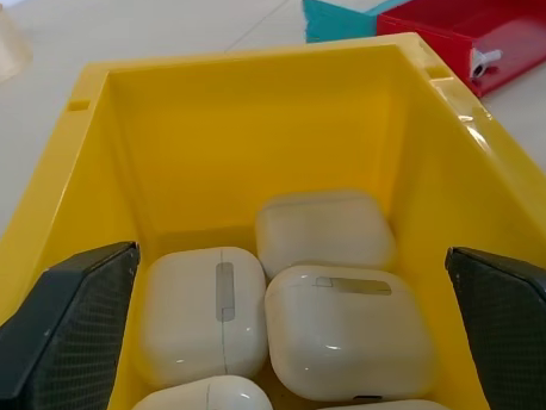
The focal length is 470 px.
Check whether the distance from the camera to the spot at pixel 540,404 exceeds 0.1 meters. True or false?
False
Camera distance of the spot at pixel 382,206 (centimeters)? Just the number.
20.4
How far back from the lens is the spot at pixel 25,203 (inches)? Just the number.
4.7
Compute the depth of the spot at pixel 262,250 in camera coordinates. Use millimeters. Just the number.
189
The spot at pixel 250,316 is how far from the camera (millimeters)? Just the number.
162
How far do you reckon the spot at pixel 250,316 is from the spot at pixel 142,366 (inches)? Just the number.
1.6
